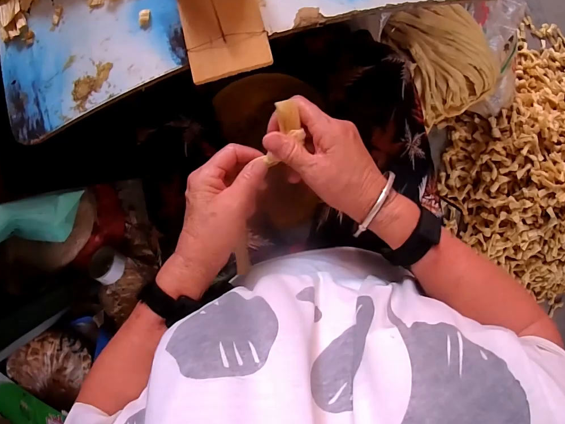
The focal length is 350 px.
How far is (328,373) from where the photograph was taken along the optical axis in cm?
21.5

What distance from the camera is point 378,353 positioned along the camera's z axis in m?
0.195

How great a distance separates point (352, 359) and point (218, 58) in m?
0.267

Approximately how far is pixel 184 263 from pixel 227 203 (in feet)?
0.219

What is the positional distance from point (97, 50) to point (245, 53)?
0.521 feet

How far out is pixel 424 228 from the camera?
0.282 m

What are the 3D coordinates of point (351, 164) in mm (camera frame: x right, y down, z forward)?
(59, -40, 293)

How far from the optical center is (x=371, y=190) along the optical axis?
0.290 m

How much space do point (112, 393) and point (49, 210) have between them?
1.478 feet

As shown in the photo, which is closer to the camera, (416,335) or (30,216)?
(416,335)

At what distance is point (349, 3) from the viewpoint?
11.35 inches

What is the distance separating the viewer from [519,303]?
0.863 ft

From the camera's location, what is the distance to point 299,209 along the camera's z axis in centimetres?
63.0

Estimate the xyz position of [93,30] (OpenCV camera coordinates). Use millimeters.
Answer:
(-194, -196, 291)

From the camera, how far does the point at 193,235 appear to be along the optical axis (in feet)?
0.990

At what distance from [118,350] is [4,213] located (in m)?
0.416

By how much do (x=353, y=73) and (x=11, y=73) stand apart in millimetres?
429

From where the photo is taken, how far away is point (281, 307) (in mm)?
242

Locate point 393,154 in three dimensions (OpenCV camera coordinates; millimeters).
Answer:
(139, -73, 419)
